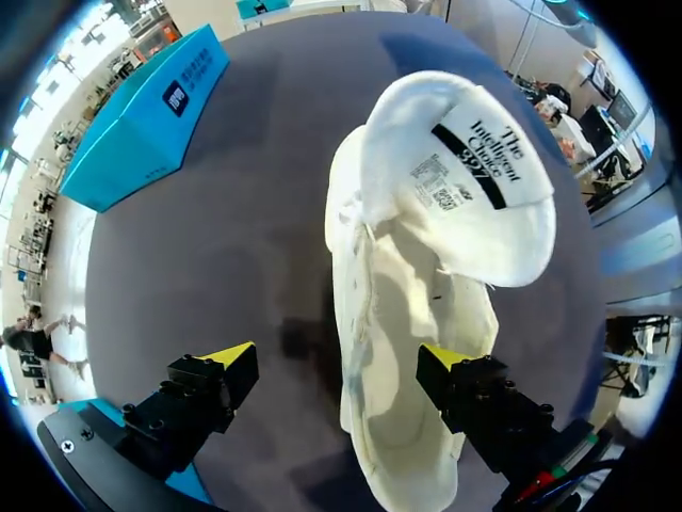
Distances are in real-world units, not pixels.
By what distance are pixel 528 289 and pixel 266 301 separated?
272 mm

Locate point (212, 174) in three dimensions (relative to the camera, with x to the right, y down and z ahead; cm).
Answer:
(-16.4, -11.3, 24.4)

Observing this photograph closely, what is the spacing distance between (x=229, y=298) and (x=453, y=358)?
7.97 inches

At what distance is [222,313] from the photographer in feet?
0.668

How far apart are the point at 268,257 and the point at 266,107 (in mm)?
233

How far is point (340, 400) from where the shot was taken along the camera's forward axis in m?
0.176

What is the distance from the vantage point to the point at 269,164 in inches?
9.31

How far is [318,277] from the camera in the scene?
0.203 metres

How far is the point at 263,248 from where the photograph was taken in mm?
214

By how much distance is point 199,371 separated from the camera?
0.200 ft

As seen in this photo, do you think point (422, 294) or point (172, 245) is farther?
point (172, 245)

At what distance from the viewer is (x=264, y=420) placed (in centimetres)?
17.6

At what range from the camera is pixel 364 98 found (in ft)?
0.818

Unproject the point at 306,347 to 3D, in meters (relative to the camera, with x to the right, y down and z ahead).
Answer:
(-0.029, 0.077, 0.190)

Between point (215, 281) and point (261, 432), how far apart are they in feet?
0.551

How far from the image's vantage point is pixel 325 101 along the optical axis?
0.832 feet

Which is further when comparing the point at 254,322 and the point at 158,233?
the point at 158,233

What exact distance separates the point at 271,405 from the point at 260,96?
41.8 centimetres

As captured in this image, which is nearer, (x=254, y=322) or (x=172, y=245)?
(x=254, y=322)

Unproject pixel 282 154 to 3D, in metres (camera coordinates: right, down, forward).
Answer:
(-0.066, -0.126, 0.238)

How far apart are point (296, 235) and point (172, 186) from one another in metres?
0.224
